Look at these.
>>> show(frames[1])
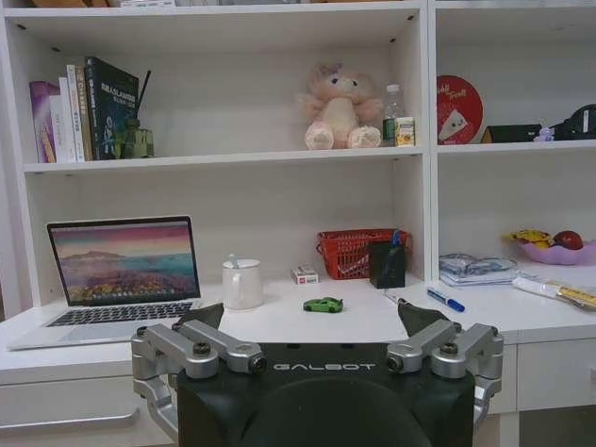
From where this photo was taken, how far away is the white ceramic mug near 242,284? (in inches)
About 31.4 inches.
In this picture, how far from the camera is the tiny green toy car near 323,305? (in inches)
About 30.1 inches.
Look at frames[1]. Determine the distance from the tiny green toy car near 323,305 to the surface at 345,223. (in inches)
About 17.9 inches.
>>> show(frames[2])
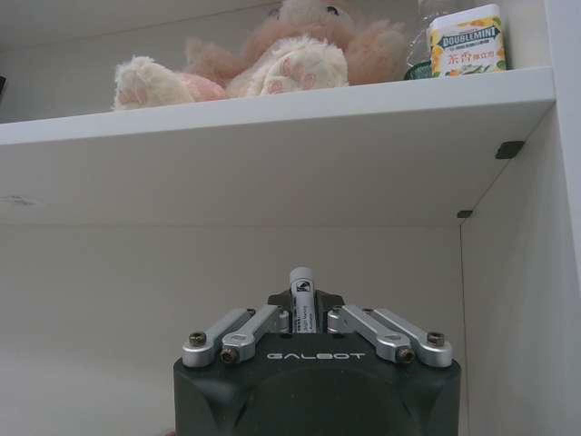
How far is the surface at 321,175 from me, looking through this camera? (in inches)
About 10.6 inches.
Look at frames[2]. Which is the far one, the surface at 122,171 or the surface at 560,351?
The surface at 122,171.
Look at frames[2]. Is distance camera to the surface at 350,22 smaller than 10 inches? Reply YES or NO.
NO.
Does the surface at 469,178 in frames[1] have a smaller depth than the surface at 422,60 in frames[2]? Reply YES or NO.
NO.
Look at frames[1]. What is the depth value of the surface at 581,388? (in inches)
About 25.4 inches.
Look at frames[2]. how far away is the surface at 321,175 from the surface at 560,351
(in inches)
About 6.8 inches.
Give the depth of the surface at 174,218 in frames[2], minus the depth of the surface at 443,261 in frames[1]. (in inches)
-21.9 inches.
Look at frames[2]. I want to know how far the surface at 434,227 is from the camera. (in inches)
About 15.2 inches.
